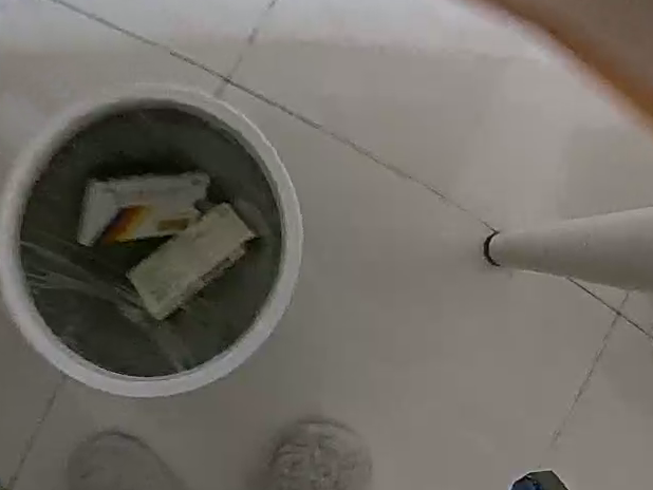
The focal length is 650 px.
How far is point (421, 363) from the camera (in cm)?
75.3
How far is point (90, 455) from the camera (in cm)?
75.8
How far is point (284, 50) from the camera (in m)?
0.751
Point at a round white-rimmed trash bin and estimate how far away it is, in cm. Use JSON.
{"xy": [70, 299], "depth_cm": 58.9}
